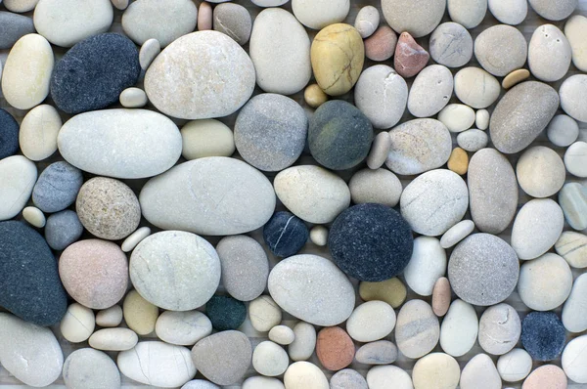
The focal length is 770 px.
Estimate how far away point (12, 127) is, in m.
0.408
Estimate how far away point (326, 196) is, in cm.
40.9
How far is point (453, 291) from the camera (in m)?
0.422
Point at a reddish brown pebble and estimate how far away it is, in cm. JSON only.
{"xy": [335, 348], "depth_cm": 41.8}
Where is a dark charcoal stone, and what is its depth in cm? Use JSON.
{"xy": [95, 73], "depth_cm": 39.8}
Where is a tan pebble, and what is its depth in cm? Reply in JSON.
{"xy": [384, 291], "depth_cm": 42.0}
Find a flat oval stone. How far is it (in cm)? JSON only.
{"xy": [208, 196], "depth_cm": 40.9}
